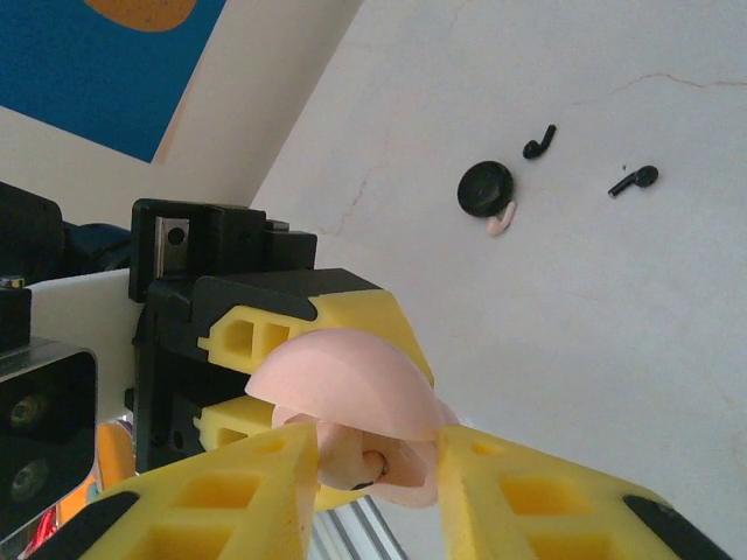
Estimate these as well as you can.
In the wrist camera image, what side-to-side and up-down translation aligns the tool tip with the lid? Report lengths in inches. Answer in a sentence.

Shift 0.3 inches left and 0.5 inches up.

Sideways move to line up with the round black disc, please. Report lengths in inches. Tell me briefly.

For the round black disc: 3.5 inches right.

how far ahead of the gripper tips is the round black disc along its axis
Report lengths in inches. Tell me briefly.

Estimated 12.2 inches.

